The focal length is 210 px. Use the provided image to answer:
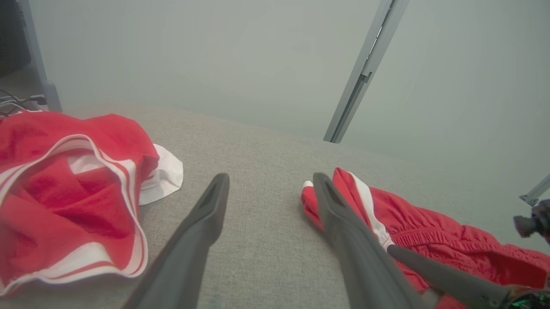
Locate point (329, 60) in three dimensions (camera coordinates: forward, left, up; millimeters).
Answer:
(628, -160, 310)

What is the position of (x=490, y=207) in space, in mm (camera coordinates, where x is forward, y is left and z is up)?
(393, -414, -84)

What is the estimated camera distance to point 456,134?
0.77 m

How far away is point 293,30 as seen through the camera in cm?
58.3

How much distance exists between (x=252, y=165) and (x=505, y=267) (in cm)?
31.6

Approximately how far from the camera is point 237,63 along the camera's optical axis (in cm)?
62.6

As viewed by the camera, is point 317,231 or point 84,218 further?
point 317,231

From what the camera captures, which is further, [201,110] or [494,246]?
[201,110]

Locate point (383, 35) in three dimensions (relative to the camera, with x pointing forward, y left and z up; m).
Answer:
(0.599, -0.307, 0.372)

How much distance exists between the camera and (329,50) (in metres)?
0.61

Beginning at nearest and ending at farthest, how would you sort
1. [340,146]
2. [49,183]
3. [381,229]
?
[49,183], [381,229], [340,146]

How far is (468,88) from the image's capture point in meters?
0.68

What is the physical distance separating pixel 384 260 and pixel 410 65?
0.77 metres

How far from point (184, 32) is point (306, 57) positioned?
1.142 ft

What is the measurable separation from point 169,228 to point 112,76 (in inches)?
27.16

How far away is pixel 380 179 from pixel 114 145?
377 millimetres

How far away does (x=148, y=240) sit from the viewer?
0.18 m

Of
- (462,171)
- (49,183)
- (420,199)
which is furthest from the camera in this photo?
(462,171)

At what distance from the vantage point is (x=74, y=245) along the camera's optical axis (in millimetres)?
126

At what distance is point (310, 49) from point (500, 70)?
621 mm

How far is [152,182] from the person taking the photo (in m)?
0.21

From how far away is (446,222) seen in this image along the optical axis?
24.9 cm

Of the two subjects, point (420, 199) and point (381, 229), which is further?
point (420, 199)
